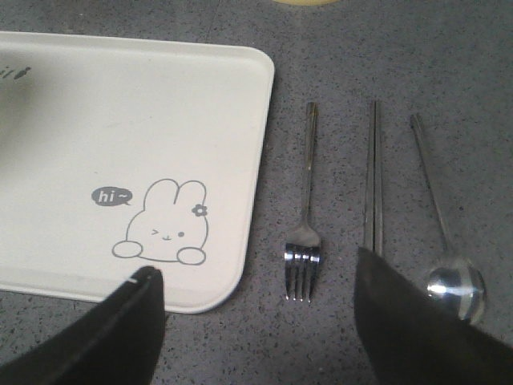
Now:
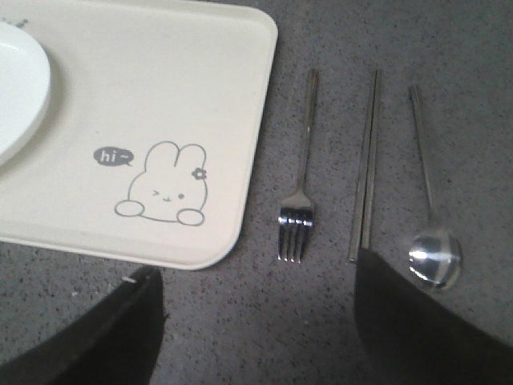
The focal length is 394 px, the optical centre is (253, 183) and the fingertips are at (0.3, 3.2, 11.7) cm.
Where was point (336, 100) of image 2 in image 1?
[336, 132]
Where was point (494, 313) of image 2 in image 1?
out of view
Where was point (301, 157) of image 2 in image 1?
[304, 189]
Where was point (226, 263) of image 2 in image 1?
[230, 305]
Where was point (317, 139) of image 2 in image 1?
[319, 171]
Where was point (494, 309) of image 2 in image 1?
out of view
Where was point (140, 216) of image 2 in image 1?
[138, 257]
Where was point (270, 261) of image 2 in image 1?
[277, 300]
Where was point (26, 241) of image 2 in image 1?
[20, 288]
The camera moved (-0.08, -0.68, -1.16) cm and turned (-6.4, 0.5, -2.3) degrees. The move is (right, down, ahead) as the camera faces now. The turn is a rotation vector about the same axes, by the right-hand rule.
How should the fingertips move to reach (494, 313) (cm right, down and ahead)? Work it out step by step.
In image 1: out of view, so can't triangulate
Depth by eye ≈ 26.6 cm
Right of the camera ≈ 16.1 cm
Down from the camera ≈ 8.7 cm
From the fingertips = (right, down, depth) − fingertips = (16.1, 8.7, 26.6) − (0.3, 3.2, 11.7) = (15.8, 5.5, 14.9) cm
Between the fingers? no
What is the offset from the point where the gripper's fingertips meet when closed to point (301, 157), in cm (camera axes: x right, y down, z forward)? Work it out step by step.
In image 1: (304, 189)
Lens distortion: small
With the camera's turn undone = (304, 189) rotated by (6.4, -0.5, 2.3) degrees = (301, 147)
Shift in y = 147 − 157 = -10 px
Pixels from centre = 147 − 183 = -36 px
Depth = (focal length × move down − pixels from centre × move ahead) / shift = (394 × (-0.68) − (-36) × (-1.16)) / (-10) = (-267.92 − 41.76) / (-10) = -309.68 / (-10) = 31.0 cm
Right of the camera = (x − centre x) × depth / focal length = (301 − 253) × 31.0 / 394 = 3.8 cm
Down from the camera = (y − centre y) × depth / focal length = (157 − 183) × 31.0 / 394 = -2.0 cm
From the fingertips = (right, down, depth) − fingertips = (3.8, -2.0, 31.0) − (0.3, 3.2, 11.7) = (3.5, -5.2, 19.3) cm
Between the fingers? no
